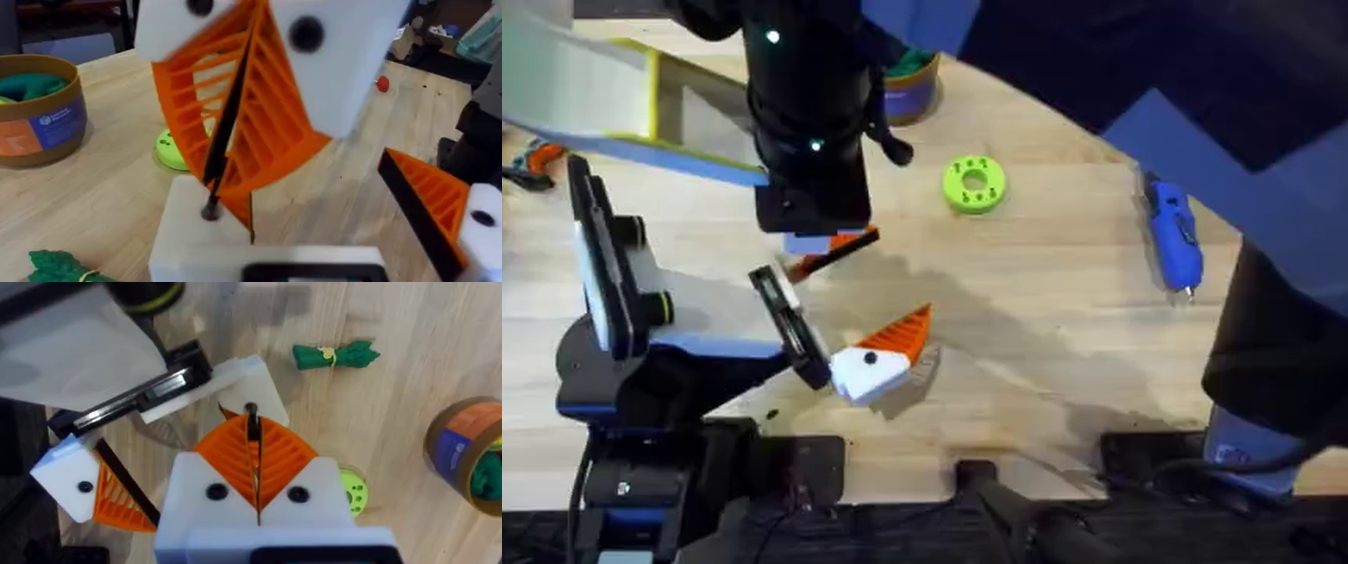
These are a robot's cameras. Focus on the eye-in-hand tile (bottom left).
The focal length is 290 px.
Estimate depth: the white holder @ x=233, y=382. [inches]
Its depth is about 7.5 inches.
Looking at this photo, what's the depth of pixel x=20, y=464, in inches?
I'd estimate 54.4 inches.
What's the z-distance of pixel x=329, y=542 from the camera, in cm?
It's 10.0 centimetres away.
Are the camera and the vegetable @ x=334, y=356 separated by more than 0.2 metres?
Yes
